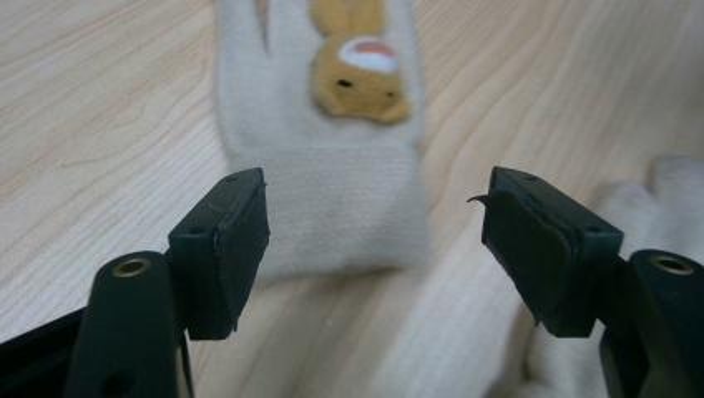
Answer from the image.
depth check: the point at (229, 24) beyond the point at (417, 186)? Return JSON.
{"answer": true}
Tell me the distance from the viewpoint to the point at (236, 355). Answer in mm. Return JSON.
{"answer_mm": 127}
What depth does the camera see the point at (301, 224) at? Answer in mm. Return JSON.
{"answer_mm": 130}
For this image, determine the depth of the point at (90, 78). Answer in mm. Return JSON.
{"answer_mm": 160}
Estimate how far from the lens the point at (352, 223) is. Answer in mm. Return JSON.
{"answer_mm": 131}
From where this photo was taken, how far away is the point at (533, 165)? Answer in mm. Return JSON.
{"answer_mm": 176}
